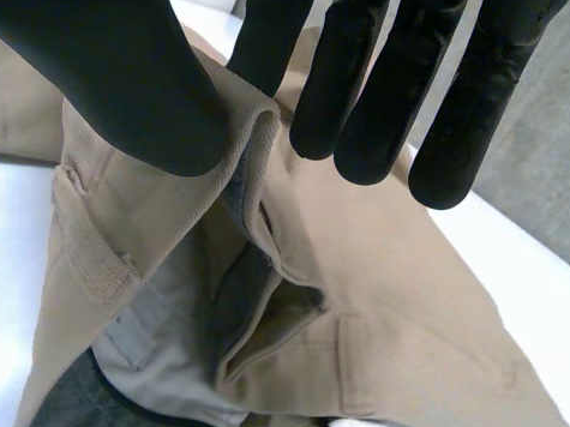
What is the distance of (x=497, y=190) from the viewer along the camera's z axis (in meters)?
0.678

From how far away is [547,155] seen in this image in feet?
2.071

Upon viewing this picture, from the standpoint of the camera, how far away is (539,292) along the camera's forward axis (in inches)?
20.70

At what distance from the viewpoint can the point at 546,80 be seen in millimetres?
620

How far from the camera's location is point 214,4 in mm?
884

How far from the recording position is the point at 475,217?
61.7 centimetres

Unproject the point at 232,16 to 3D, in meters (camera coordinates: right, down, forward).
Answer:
(-0.103, -0.387, 0.912)

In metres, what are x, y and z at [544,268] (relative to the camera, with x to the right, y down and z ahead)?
(0.325, 0.068, 0.585)

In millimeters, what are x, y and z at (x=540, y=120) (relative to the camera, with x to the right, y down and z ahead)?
(350, -127, 631)

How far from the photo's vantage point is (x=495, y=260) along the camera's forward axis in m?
0.540

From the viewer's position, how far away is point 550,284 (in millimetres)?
554

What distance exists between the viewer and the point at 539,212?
2.123 feet
